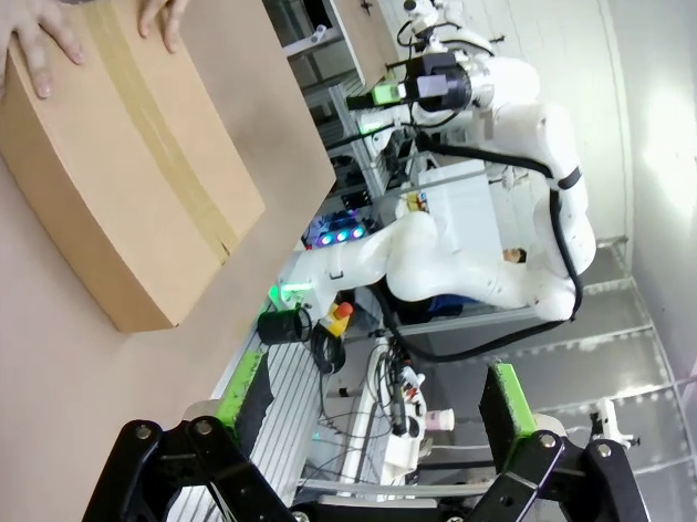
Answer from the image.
What's the range from the camera to the spot at pixel (589, 47)?
(a) 2.49 m
(b) 4.13 m
a

What's the range from the camera to the spot at pixel (371, 141)?
(a) 1.80 m
(b) 3.72 m
a

What's the range from the camera to the spot at pixel (506, 23)?
(a) 4.06 m
(b) 2.62 m
b

What's the range from the camera to the spot at pixel (532, 58)?
(a) 1.37 m
(b) 10.61 m
(c) 5.37 m
(d) 2.71 m
d

What's the range from the camera to the spot at pixel (645, 361)?
(a) 2.37 m
(b) 4.79 m
(c) 3.37 m
(d) 6.80 m
a

